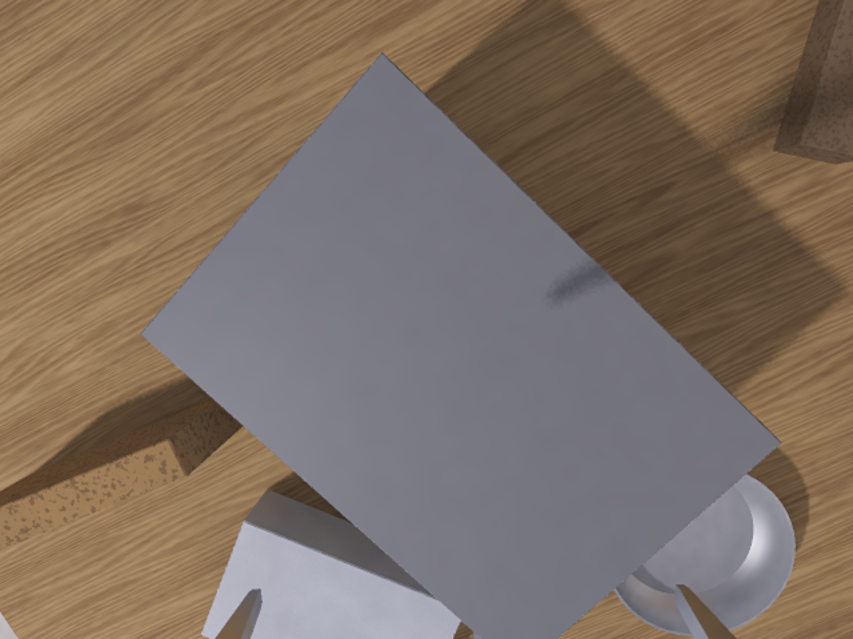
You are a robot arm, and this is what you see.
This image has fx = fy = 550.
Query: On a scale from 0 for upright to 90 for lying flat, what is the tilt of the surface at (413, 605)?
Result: 90 degrees
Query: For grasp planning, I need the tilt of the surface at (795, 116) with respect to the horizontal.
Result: 90 degrees
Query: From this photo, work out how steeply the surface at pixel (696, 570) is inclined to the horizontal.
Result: 0 degrees
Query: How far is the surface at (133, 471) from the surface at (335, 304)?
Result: 14 cm
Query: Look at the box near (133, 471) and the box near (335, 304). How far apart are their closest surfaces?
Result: 4 cm
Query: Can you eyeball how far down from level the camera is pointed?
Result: 81 degrees
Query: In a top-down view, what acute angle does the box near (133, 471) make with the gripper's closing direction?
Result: 22 degrees
